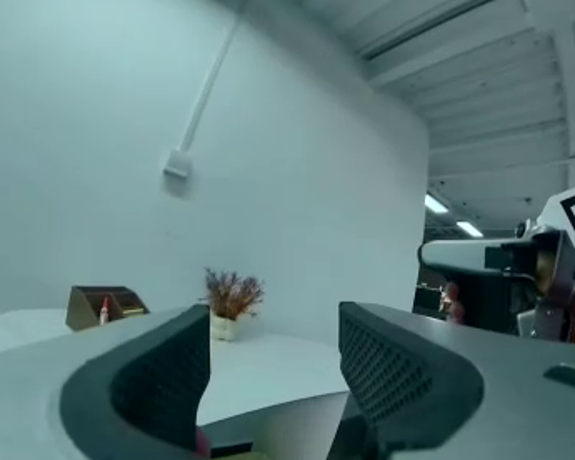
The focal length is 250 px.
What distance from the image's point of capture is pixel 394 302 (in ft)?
6.00

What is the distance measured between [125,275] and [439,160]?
345.0cm

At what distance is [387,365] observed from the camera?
0.240 ft

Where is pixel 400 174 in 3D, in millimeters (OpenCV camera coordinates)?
(886, -412, 1833)

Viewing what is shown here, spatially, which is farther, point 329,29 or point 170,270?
point 329,29

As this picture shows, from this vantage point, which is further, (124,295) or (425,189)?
(425,189)

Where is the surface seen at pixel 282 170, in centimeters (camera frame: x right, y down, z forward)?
(-2.3, -28.6, 119.2)

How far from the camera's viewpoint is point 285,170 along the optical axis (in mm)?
1203

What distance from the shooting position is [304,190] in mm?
1273

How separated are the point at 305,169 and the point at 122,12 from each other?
45.13 inches

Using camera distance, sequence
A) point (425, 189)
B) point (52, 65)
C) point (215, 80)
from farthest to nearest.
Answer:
point (425, 189) → point (215, 80) → point (52, 65)

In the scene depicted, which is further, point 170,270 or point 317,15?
point 317,15

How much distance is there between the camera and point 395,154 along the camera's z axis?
1.80 metres

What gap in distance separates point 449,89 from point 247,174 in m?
1.90

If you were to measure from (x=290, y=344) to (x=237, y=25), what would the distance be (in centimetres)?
152.5

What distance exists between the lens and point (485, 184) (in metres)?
3.19

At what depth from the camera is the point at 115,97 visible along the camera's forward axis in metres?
0.74

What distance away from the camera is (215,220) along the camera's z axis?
1016 mm

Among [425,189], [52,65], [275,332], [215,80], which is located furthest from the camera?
[425,189]

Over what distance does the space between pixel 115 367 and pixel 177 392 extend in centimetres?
3.3

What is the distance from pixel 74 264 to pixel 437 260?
101.4 centimetres

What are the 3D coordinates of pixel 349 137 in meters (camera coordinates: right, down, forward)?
(0.391, -0.567, 1.469)

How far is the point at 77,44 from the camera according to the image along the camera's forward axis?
61.0 centimetres
